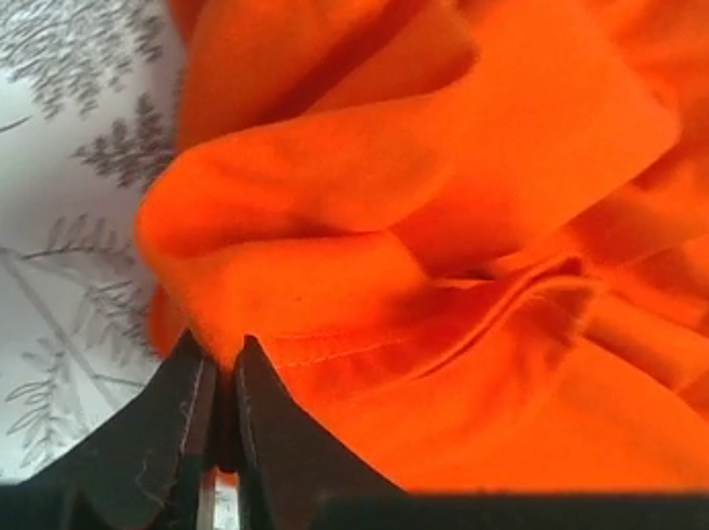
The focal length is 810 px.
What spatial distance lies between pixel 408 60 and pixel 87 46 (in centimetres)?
7.0

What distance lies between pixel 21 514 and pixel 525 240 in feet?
0.689

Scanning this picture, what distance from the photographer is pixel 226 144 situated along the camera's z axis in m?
0.159

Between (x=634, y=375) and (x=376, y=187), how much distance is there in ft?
0.608

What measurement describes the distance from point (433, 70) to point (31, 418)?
0.119 meters

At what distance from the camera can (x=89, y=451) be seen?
8.7 cm

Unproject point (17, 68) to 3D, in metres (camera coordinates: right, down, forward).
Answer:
(-0.069, -0.041, 0.157)

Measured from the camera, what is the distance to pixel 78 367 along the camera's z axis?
0.597 ft

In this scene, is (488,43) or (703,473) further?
(703,473)

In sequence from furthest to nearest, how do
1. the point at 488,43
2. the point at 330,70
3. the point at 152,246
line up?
the point at 488,43, the point at 330,70, the point at 152,246

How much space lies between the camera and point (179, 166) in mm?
156

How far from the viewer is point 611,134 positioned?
9.72 inches

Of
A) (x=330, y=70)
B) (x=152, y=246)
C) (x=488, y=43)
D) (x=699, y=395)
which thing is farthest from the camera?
(x=699, y=395)

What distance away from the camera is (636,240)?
0.958 feet

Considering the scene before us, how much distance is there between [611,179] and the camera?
254mm

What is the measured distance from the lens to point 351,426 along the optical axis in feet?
0.639

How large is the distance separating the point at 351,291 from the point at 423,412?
0.045m

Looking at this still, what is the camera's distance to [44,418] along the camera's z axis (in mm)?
179

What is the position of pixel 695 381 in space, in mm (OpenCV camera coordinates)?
(135, 47, 345)

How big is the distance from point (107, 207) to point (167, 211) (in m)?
0.028

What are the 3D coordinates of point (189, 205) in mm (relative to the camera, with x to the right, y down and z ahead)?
(-33, -12, 160)

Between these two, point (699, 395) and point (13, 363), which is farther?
point (699, 395)

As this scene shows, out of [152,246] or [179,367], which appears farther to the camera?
[152,246]
